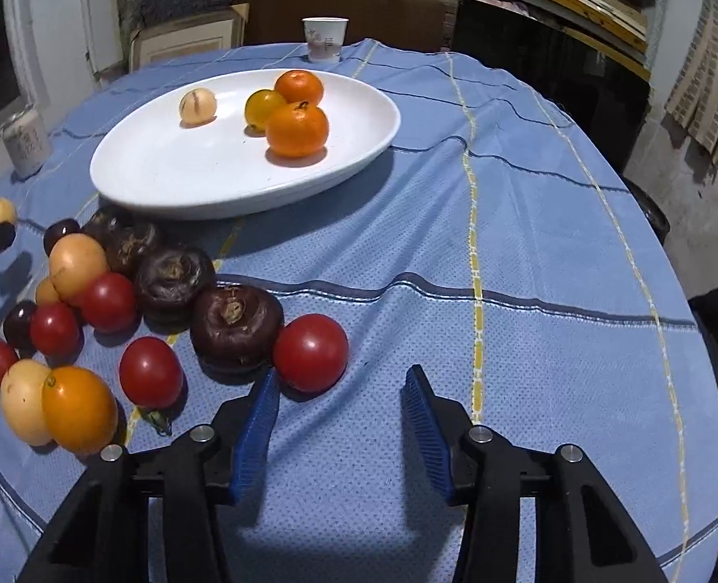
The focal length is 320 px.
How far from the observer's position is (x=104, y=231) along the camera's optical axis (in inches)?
5.93

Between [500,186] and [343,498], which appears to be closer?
[343,498]

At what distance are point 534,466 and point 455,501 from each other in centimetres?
2.4

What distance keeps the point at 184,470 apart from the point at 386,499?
77mm

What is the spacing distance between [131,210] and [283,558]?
18.9 cm

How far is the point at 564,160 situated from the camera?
283mm

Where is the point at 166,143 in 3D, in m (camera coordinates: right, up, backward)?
(-0.176, 0.138, -0.235)

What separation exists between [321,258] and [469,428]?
121 mm

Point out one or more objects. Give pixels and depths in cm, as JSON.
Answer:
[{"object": "plate", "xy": [159, 182], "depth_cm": 19.8}, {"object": "blue checked tablecloth", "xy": [523, 249], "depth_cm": 19.2}]

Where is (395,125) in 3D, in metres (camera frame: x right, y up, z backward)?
(0.027, 0.120, -0.208)

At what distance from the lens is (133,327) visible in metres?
0.136

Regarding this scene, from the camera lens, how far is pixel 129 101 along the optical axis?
34.4 cm

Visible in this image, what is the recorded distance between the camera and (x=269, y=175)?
0.208 meters

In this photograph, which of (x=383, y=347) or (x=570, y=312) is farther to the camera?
(x=570, y=312)

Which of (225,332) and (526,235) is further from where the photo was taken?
(526,235)

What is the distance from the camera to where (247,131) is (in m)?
0.248

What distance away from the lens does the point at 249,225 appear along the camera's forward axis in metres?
0.184

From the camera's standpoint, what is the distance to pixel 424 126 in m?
0.294
